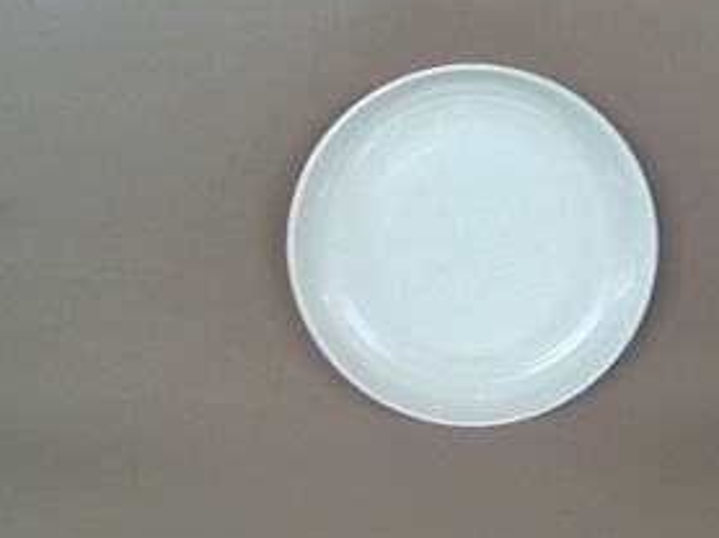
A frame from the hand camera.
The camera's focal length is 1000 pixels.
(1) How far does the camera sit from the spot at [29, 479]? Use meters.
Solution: About 0.628 m
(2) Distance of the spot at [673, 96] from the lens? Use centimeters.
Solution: About 52.7 cm
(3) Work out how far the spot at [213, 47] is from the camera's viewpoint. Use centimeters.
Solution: About 55.9 cm
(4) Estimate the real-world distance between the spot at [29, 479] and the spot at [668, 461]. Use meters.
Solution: About 0.379 m
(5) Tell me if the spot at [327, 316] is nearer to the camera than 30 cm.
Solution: No
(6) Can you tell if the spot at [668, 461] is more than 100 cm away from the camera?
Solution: No
